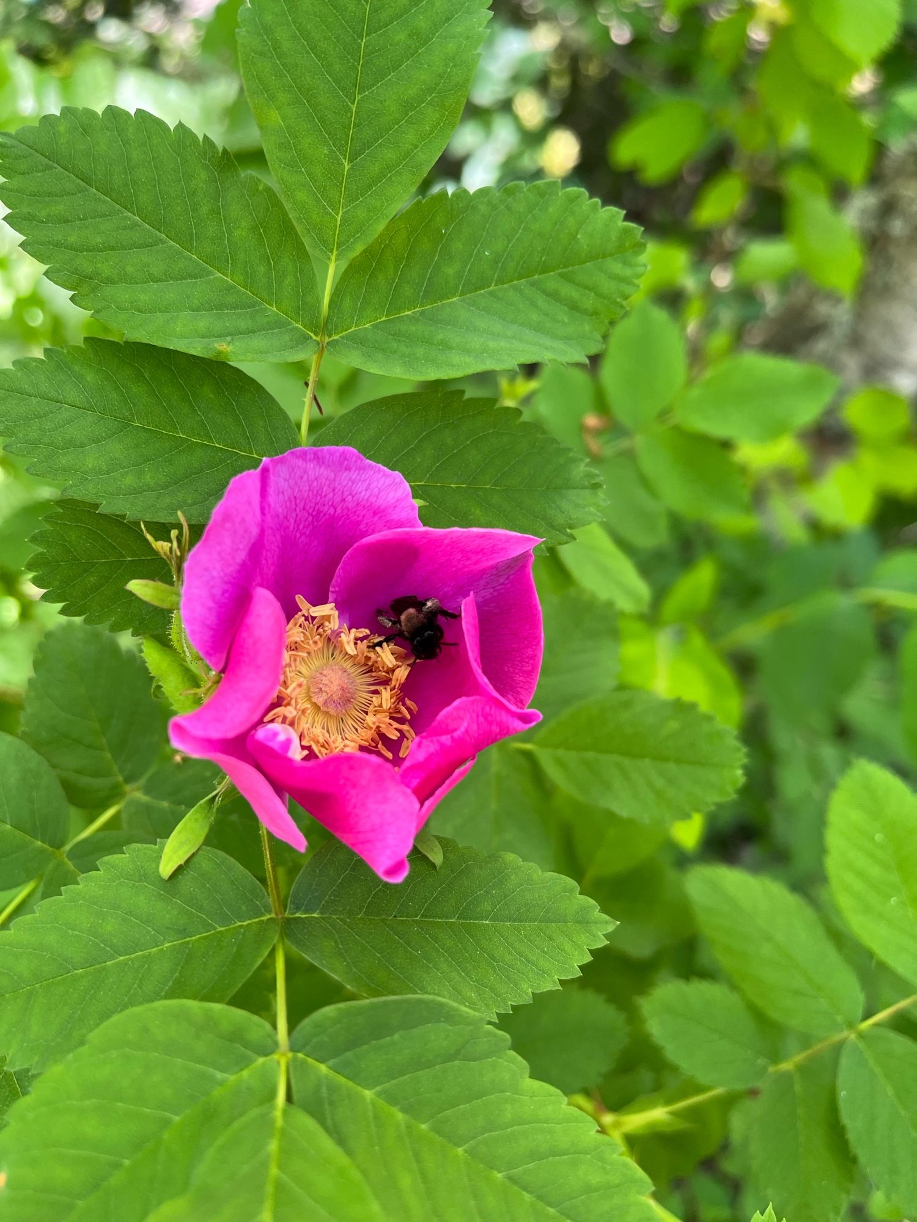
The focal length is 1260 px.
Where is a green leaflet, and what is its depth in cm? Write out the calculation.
Location: (442, 925)
Opposite edges: (288, 915), (604, 937)
Size in pixels = √((604 − 288)² + (937 − 915)²) = 317 px
Actual size ≈ 4.1 cm
Distance from the camera = focal length × actual size ÷ size in pixels = 1260 × 4.1 ÷ 317 = 16.3 cm
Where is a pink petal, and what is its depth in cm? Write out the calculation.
Location: (286, 536)
Opposite edges: (183, 614), (379, 465)
Size in pixels = √((379 − 183)² + (614 − 465)²) = 246 px
Actual size ≈ 3.2 cm
Distance from the camera = focal length × actual size ÷ size in pixels = 1260 × 3.2 ÷ 246 = 16.4 cm
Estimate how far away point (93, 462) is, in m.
0.165
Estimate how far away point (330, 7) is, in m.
0.168
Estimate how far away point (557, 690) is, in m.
0.233
